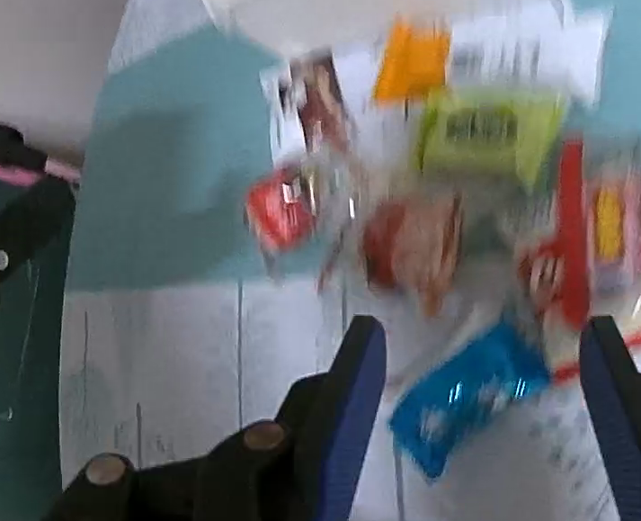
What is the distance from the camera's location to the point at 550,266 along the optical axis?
0.219 m

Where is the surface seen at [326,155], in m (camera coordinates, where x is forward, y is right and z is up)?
(0.329, 0.003, 0.063)

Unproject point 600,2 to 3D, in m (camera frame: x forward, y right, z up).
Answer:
(0.239, 0.143, 0.137)

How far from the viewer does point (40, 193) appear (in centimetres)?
17.0

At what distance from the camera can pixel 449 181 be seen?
27.2 cm

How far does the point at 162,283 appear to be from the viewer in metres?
0.405

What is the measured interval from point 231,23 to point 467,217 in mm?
185

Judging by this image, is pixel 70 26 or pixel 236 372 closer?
pixel 236 372

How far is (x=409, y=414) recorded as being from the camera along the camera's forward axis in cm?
23.8

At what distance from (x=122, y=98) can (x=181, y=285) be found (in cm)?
24.0

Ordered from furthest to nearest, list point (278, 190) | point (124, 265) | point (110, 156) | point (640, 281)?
point (110, 156), point (124, 265), point (278, 190), point (640, 281)

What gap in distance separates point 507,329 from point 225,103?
0.279 metres

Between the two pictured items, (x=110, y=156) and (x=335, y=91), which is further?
(x=110, y=156)

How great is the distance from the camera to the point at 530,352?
0.729ft

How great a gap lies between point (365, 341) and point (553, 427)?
152 millimetres

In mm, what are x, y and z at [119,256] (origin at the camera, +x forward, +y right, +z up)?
(453, -175, -1)

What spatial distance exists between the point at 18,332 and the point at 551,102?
715 millimetres

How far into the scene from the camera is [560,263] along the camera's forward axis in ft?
0.703

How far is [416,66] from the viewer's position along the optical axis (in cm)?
28.1

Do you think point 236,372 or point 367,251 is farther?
point 236,372

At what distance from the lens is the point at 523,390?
0.218 metres

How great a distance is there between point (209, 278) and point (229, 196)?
57mm

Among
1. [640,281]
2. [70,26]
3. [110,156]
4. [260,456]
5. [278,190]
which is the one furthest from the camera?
[70,26]
